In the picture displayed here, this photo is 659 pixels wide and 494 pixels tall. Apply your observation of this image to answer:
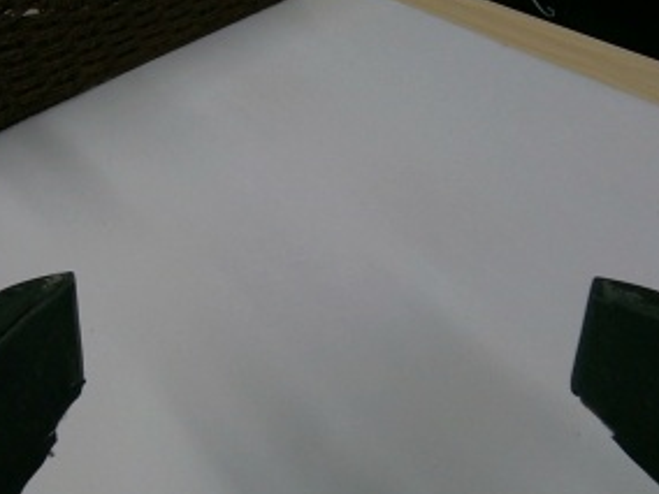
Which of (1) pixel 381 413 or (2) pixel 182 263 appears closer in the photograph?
(1) pixel 381 413

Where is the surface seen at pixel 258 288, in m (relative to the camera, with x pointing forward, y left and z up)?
(0.264, 0.038, -0.022)

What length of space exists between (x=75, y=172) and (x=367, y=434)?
0.800ft

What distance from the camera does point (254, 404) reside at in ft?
0.736

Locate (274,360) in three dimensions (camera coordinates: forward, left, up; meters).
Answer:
(0.238, 0.026, -0.054)

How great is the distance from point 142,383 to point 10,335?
0.582 feet

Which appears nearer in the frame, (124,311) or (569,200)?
(124,311)

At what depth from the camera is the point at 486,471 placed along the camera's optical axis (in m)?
0.211

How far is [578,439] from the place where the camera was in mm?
221

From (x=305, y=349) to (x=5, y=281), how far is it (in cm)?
16.9

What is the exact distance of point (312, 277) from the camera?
27.0 centimetres

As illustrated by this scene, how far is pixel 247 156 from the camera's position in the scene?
1.080 feet

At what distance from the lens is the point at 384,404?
0.746 ft

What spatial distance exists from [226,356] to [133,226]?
10.5 centimetres

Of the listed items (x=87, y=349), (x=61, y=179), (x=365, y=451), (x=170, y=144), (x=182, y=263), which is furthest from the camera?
(x=170, y=144)

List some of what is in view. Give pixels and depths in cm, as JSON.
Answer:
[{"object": "basket wall", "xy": [17, 54], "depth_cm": 32.1}]

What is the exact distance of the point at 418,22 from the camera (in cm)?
44.2

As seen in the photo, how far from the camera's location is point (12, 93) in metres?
0.330
